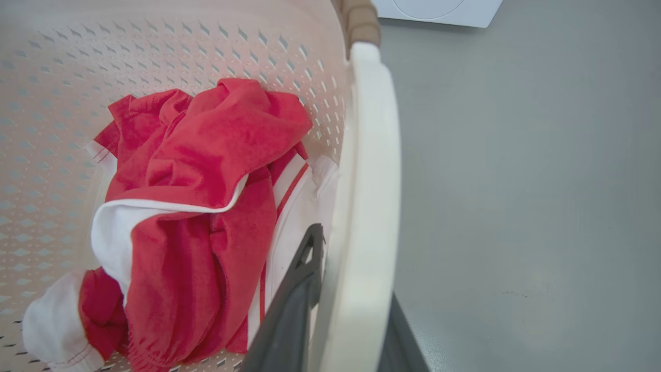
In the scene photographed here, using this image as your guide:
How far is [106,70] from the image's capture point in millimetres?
191

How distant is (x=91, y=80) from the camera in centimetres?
19.5

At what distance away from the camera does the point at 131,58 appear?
0.184 m

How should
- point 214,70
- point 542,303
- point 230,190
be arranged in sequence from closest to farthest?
point 230,190, point 214,70, point 542,303

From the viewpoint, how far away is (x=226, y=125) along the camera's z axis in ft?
0.450

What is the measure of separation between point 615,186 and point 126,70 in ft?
1.806

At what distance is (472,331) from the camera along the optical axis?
0.979 feet

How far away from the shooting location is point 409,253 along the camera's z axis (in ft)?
1.040

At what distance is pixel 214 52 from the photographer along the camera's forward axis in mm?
174

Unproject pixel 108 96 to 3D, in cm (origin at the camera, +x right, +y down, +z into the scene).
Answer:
(-18.4, -9.0, 20.3)

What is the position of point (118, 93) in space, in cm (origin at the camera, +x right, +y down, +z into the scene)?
(-17.4, -9.2, 20.3)

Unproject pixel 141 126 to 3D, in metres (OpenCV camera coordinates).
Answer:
(-0.146, -0.061, 0.193)

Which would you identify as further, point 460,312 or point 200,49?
point 460,312

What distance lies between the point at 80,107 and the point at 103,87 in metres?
0.027

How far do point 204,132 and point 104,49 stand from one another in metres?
0.130

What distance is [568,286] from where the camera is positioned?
297 mm

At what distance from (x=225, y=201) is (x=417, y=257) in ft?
0.828

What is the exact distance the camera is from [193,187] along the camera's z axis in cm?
12.9

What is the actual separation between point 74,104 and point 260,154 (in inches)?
7.40

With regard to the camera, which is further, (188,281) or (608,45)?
(608,45)

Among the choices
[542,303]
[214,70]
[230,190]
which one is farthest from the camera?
[542,303]

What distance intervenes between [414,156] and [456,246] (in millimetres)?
128
